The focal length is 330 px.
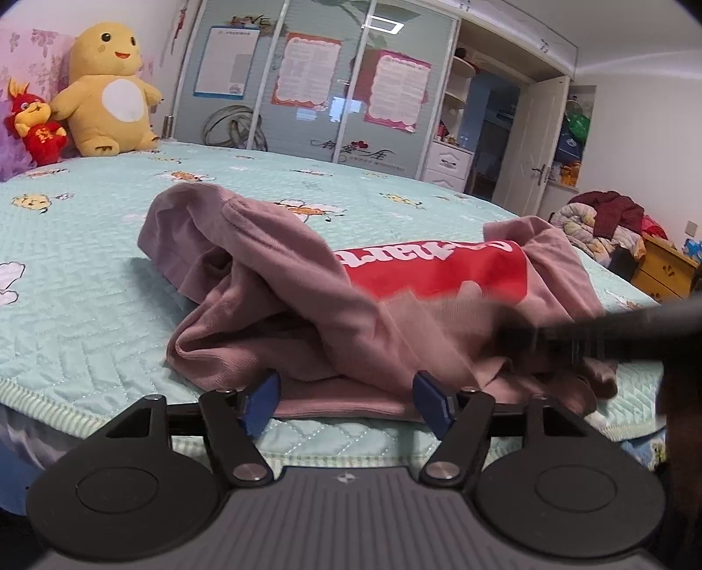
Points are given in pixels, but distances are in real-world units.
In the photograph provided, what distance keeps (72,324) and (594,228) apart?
6.575 feet

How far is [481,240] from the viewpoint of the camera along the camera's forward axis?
0.66 metres

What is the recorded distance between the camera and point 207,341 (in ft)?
0.50

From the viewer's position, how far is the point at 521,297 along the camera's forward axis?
261 mm

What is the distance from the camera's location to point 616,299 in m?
0.54

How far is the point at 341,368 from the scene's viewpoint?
159mm

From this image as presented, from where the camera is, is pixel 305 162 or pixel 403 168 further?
pixel 403 168

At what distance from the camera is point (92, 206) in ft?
1.15

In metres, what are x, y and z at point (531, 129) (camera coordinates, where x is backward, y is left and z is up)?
(-2.548, -1.850, 1.677)

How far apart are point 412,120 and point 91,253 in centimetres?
256.0

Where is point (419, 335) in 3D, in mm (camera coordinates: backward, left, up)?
(-168, -38, -20)

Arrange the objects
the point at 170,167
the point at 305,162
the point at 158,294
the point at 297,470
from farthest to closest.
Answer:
the point at 305,162 > the point at 170,167 > the point at 158,294 > the point at 297,470

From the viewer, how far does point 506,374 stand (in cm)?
19.0

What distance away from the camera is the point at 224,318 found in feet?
0.49

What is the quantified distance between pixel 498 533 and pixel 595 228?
6.325 feet

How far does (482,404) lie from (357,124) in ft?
8.43

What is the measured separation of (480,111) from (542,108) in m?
2.09

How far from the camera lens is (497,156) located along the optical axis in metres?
4.64

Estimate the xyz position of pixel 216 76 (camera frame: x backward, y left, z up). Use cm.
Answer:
(-195.5, 99.7, 171.8)

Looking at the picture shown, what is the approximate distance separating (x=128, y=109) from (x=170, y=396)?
1.28 metres

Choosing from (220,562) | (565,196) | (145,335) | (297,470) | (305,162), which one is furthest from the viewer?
(565,196)

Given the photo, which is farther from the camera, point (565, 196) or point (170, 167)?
point (565, 196)

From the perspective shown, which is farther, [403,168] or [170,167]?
[403,168]
